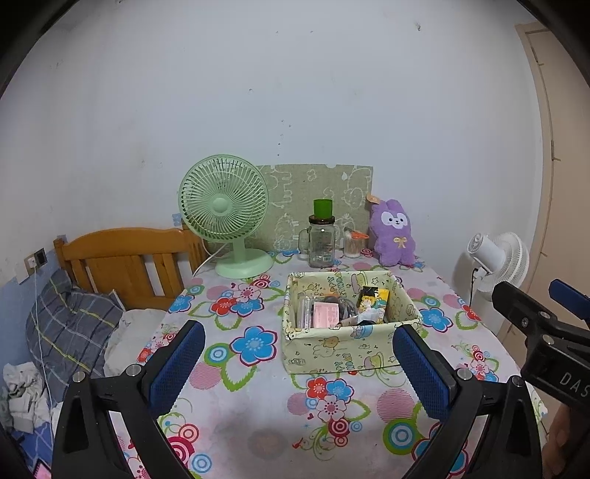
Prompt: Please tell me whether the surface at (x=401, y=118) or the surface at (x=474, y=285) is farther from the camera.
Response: The surface at (x=474, y=285) is the more distant one.

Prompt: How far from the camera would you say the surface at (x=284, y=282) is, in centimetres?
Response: It's about 57.4 cm away.

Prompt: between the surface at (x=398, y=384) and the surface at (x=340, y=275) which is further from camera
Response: The surface at (x=340, y=275) is further.

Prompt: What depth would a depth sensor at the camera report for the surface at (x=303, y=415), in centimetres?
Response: Roughly 24.7 cm from the viewpoint.

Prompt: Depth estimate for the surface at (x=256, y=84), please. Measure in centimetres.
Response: I'd estimate 54.0 cm.

